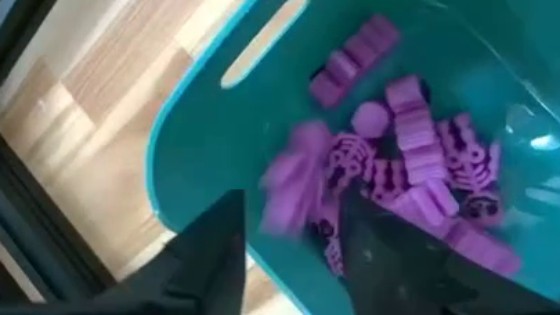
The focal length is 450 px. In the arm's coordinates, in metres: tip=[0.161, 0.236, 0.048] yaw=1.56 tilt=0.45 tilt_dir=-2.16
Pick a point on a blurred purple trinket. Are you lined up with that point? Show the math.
Blurred purple trinket: pixel (289, 187)
Where the gripper would land: (331, 178)
Error right in the picture ≈ -0.012 m
Error up in the picture ≈ -0.002 m
Picture right, in the arm's axes = (cos(yaw), sin(yaw)) = (cos(1.56), sin(1.56)) = (0.011, 1.000)
Picture up, in the arm's axes = (-sin(yaw), cos(yaw)) = (-1.000, 0.011)
Move = error right × picture right + error up × picture up = -0.012 × (0.011, 1.000) + (-0.002) × (-1.000, 0.011) = (0.002, -0.012) m
Goal = tip + move = (0.161, 0.236) + (0.002, -0.012) = (0.163, 0.224) m
Distance to move = √(0.002² + (-0.012)²) = 0.012 m
Lined up (within 0.02 m)? 0.012 < 0.02, so yes
